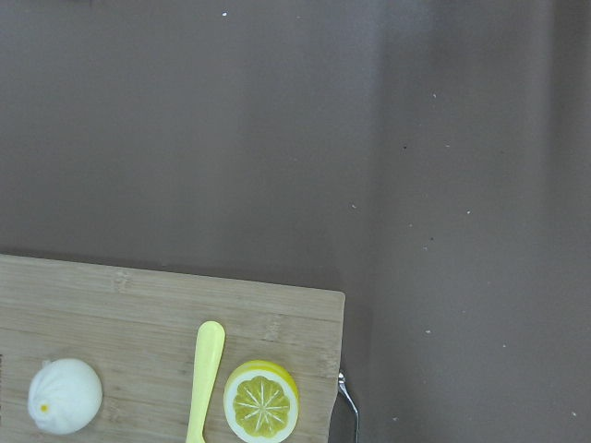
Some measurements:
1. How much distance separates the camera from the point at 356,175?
Its depth is about 33.9cm.
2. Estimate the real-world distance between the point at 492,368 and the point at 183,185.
About 28.8cm apart.
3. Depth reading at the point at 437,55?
I'd estimate 32.5cm.
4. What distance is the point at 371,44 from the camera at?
Its depth is about 33.4cm.
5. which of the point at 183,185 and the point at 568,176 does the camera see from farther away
The point at 183,185, by depth.
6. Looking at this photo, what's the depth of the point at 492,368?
Its depth is about 32.4cm.
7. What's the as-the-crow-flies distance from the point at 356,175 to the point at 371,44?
~10.3cm
